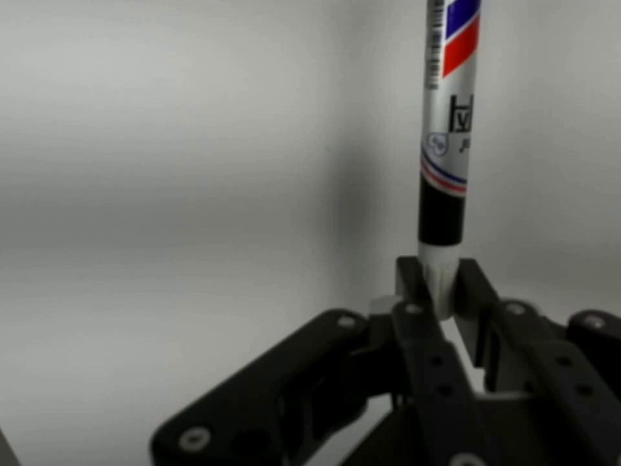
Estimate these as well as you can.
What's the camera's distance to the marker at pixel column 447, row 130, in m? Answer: 0.135 metres.
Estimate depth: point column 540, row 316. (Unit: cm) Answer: 12.1 centimetres.
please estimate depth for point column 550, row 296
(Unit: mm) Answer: 202 millimetres.
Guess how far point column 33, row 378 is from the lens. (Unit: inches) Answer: 12.9 inches.
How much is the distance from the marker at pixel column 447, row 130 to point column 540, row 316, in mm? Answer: 58 millimetres.
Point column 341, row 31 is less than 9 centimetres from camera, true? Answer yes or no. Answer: No.
